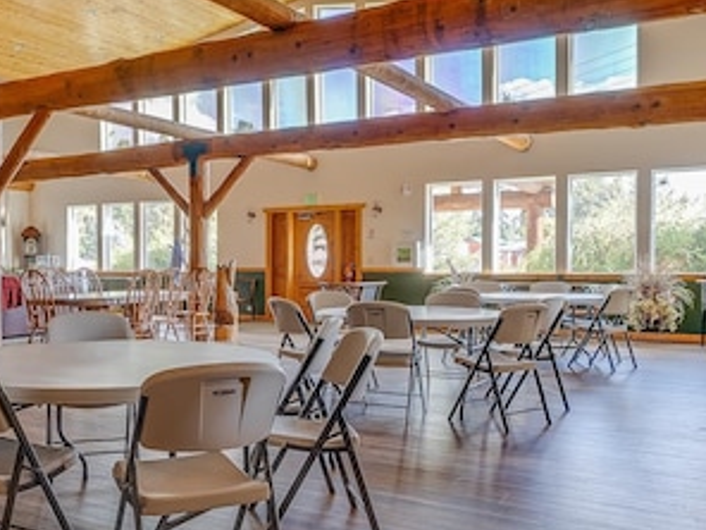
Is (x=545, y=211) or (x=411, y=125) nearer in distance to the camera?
(x=411, y=125)

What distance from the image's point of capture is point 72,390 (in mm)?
2157

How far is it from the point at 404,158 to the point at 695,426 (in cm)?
766

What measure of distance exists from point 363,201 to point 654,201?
4.00 metres

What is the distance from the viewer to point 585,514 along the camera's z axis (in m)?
3.34

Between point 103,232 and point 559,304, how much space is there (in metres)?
10.6

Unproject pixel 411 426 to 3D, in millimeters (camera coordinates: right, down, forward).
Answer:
(335, 992, 4957)

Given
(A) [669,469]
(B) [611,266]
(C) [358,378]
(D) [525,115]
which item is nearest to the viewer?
(C) [358,378]

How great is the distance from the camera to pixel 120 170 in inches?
389

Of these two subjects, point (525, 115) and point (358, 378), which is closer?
point (358, 378)

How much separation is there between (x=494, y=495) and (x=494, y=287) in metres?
5.62

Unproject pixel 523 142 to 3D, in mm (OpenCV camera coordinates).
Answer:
(2149, -1591, 11034)

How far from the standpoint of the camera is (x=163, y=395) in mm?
1956

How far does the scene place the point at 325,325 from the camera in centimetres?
299

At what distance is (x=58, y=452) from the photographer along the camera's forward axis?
246cm

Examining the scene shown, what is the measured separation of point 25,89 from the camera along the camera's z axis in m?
5.89

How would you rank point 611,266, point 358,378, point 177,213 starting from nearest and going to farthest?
1. point 358,378
2. point 611,266
3. point 177,213

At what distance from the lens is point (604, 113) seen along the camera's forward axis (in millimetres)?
7459

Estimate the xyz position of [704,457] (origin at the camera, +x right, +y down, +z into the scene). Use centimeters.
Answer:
(177, 100, 442)

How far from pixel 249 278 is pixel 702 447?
959cm

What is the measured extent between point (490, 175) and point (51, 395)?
10.1 m

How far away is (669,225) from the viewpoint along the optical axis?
1089cm

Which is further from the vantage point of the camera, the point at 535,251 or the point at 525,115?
the point at 535,251
